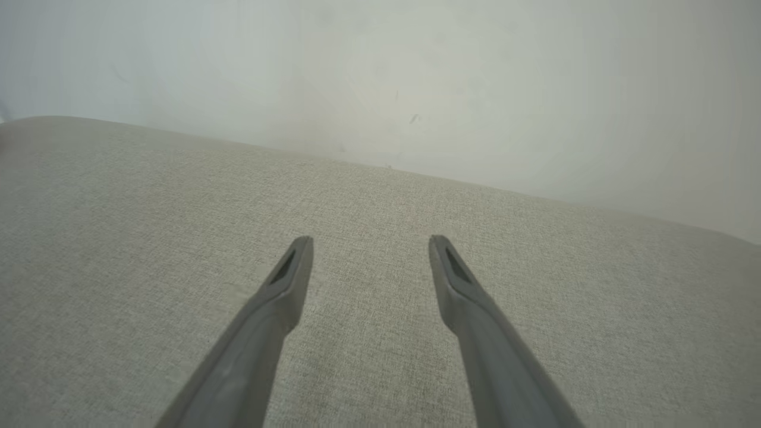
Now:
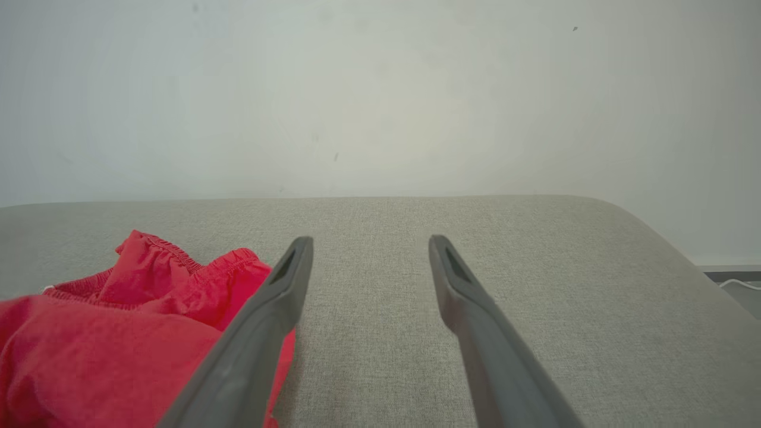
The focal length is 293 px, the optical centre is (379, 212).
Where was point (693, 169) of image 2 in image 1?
out of view
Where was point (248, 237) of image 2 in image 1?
[298, 210]
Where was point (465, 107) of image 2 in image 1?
[607, 83]
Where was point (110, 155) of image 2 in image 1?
[163, 75]
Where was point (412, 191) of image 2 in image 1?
[498, 179]
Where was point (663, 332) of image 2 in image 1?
out of view
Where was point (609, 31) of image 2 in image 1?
out of view
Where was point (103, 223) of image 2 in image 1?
[135, 154]
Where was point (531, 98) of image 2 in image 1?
[704, 88]
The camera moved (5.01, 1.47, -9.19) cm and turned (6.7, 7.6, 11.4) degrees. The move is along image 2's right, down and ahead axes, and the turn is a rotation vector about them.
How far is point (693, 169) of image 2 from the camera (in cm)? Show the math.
In image 1: out of view, so can't triangulate
Depth ≈ 51.6 cm
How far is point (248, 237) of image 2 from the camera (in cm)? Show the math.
In image 1: (298, 210)
Lens distortion: small
Corrected for the turn = (298, 210) rotated by (-6.7, -7.6, -11.4) degrees = (258, 266)
Parallax in y = 266 − 237 = 29 px
Pixels from centre = 266 − 212 = 54 px
Depth = (focal length × move down − pixels from centre × move ahead) ÷ parallax = (293 × 1.47 − 54 × (-9.19)) ÷ 29 = (430.71 − (-496.26)) ÷ 29 = 926.97 ÷ 29 = 32.0 cm
